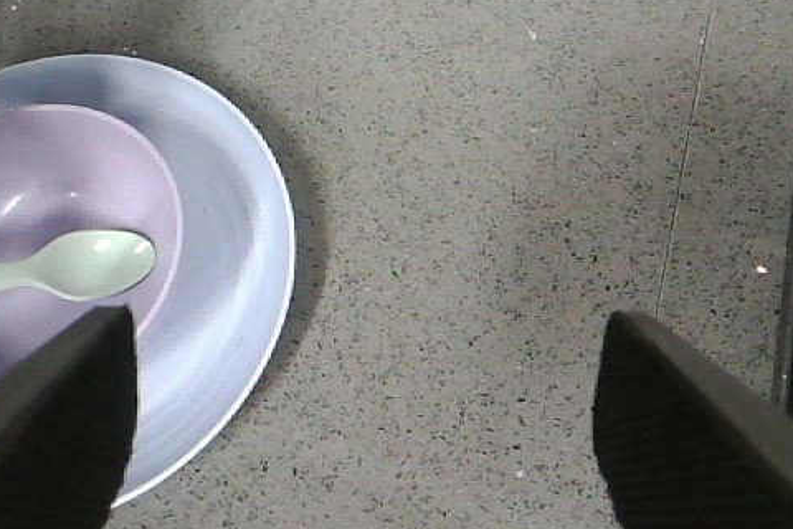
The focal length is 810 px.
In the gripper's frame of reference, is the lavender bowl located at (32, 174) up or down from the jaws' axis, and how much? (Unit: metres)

Move the gripper 0.081 m down.

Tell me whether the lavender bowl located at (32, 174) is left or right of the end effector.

My answer: left.

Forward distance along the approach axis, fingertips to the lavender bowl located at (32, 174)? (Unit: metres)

I'd say 0.283 m.

